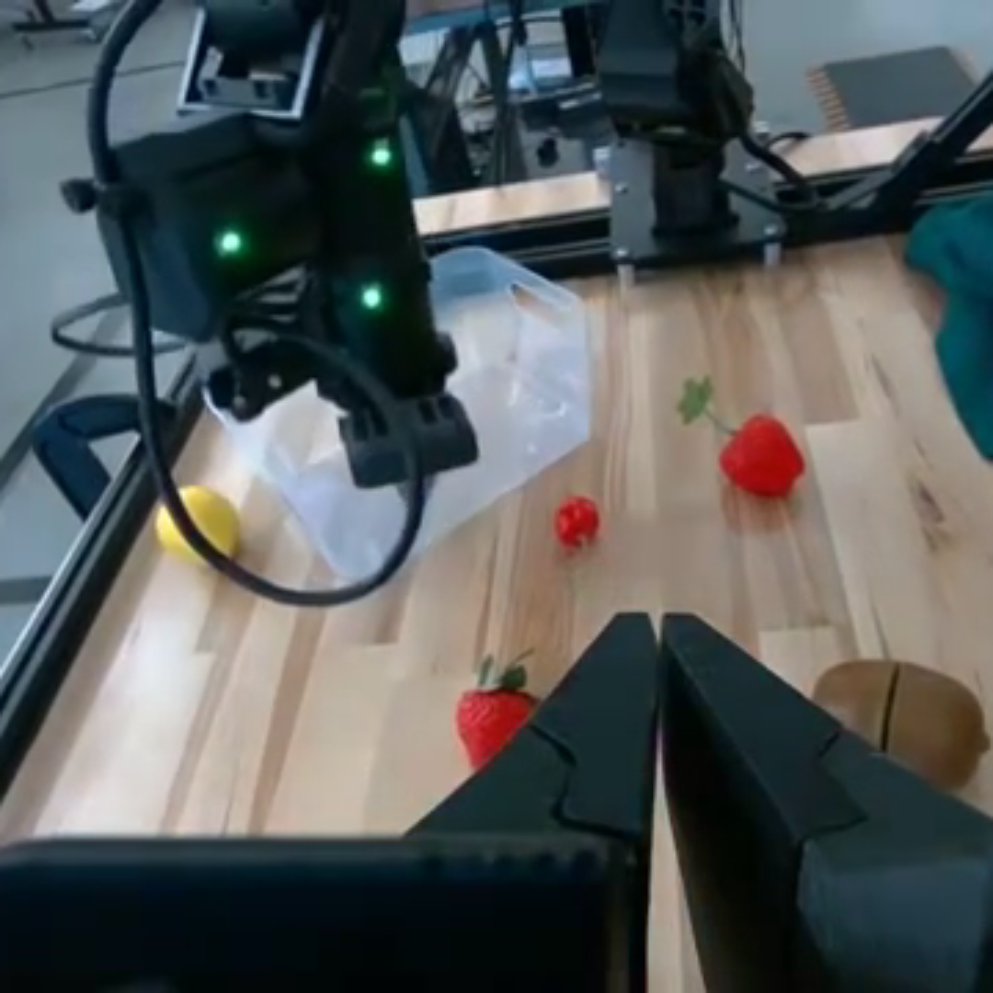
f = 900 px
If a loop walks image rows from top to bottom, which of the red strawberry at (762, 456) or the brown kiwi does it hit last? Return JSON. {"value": "the brown kiwi"}
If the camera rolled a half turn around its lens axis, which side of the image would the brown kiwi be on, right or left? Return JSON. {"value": "left"}
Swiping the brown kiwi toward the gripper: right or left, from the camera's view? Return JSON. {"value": "left"}
